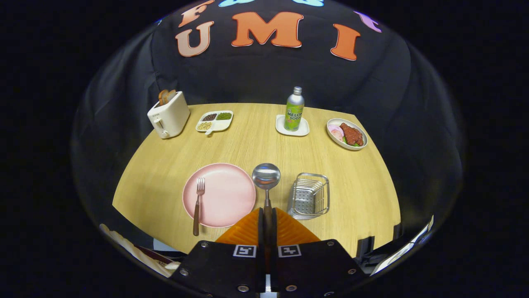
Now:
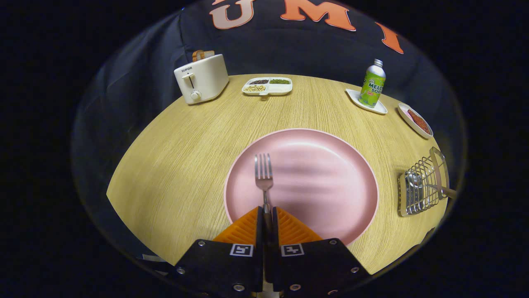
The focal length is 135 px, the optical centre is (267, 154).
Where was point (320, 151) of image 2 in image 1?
[231, 175]
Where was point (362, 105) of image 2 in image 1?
[283, 131]
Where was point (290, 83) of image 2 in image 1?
[230, 118]
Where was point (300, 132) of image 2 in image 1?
[219, 165]
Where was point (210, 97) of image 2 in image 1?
[176, 134]
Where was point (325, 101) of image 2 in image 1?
[252, 133]
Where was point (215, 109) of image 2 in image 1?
[178, 144]
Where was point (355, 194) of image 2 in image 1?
[247, 200]
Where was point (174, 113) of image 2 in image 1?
[153, 145]
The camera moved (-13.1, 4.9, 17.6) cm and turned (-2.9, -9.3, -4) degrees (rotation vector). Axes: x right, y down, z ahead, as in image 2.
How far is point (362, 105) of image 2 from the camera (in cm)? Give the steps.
In image 1: (283, 131)
Lens distortion: too large to triangulate
Estimated depth ≈ 30.1 cm
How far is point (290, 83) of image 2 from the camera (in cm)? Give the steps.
In image 1: (230, 118)
Lens distortion: too large to triangulate
Estimated depth ≈ 38.5 cm
